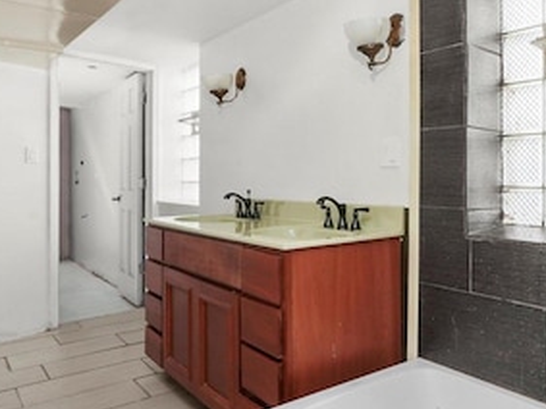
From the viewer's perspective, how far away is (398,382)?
1859 mm

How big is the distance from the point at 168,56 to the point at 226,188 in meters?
1.35

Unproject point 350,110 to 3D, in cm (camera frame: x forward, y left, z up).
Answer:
(251, -40, 47)

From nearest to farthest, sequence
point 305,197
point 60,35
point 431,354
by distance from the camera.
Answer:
1. point 431,354
2. point 305,197
3. point 60,35

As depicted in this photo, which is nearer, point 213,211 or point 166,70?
point 213,211

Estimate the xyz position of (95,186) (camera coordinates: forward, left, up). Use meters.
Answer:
(6.63, 1.93, 0.23)

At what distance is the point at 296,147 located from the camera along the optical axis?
2.93 meters

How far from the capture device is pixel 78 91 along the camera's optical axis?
20.2 feet

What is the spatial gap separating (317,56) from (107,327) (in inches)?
109

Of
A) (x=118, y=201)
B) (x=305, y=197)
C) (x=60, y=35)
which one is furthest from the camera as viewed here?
(x=118, y=201)

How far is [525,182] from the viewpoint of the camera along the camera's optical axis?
74.5 inches

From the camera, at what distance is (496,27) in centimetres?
195

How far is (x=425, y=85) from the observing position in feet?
6.75

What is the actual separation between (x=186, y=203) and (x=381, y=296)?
2564 mm

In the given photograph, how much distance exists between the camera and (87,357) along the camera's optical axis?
12.0 feet

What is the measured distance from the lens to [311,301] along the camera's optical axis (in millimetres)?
2002

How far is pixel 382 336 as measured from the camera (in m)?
2.16

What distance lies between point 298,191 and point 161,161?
2.09 meters

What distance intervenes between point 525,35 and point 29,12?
102 inches

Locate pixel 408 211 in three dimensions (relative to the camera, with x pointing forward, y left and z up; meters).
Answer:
(2.17, -0.60, -0.03)

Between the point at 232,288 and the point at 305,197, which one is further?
the point at 305,197

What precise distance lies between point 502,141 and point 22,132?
351cm

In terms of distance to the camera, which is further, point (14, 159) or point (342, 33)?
point (14, 159)
